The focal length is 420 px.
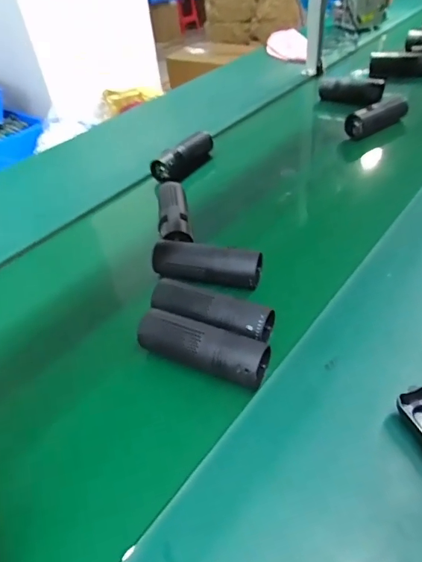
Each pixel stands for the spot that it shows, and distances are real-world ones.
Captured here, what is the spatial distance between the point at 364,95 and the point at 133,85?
4.219 ft

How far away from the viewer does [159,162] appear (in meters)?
0.89

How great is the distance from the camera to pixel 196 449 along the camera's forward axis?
560mm

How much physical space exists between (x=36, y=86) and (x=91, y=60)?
417 millimetres

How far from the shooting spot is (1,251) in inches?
31.87

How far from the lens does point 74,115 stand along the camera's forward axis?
178.5cm

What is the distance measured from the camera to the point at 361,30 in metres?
1.60

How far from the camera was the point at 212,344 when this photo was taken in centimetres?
49.9

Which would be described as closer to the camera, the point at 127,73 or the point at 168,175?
the point at 168,175

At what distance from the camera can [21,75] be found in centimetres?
212.2

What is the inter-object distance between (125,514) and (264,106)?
105.6 centimetres

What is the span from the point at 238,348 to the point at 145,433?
197 mm

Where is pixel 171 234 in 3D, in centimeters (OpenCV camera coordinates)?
(-6.7, -7.8, 70.6)

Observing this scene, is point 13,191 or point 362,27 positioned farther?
point 362,27

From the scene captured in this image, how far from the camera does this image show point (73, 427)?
0.57 metres

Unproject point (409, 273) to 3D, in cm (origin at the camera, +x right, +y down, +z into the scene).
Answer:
(29.8, -1.1, 62.9)

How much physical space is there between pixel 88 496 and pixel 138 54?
79.94 inches

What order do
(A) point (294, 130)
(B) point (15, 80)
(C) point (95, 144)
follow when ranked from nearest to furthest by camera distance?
(C) point (95, 144) → (A) point (294, 130) → (B) point (15, 80)

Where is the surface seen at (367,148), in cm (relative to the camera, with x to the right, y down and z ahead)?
(38.7, -32.8, 103.8)

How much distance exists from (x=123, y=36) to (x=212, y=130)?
1.20 meters

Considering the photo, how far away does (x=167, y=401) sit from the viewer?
58.1 cm

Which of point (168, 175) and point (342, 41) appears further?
point (342, 41)

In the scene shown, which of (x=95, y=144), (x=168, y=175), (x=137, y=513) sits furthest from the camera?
(x=95, y=144)
